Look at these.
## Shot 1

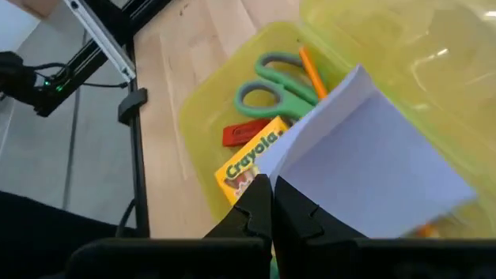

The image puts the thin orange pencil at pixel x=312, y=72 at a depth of 20.0 cm.
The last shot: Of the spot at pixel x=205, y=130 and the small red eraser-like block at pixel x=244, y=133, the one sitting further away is the spot at pixel x=205, y=130.
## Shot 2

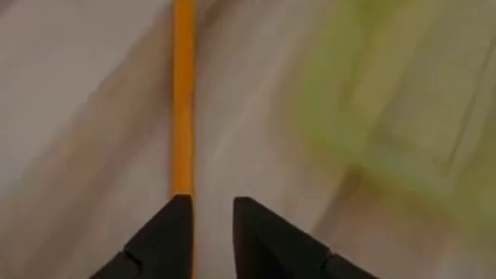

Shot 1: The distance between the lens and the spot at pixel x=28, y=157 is 235.0 cm.
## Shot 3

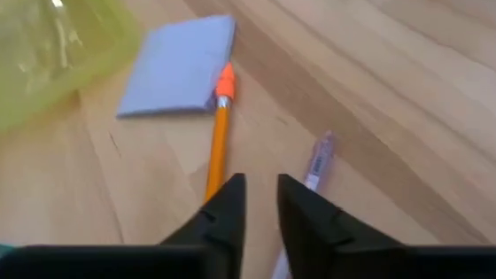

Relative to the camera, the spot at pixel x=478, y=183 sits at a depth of 13.1 cm.
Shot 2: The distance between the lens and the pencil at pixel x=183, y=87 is 16.0 cm.
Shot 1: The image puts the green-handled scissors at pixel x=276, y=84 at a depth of 22.0 cm.
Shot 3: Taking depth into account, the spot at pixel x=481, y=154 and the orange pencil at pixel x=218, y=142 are 12.7 cm apart.
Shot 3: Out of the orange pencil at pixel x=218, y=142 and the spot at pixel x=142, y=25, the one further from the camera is the spot at pixel x=142, y=25.
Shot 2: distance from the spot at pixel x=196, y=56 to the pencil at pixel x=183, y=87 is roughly 1.6 cm
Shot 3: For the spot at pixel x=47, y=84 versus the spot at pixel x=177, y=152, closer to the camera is the spot at pixel x=177, y=152.
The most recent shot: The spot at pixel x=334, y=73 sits 17.3 cm from the camera.
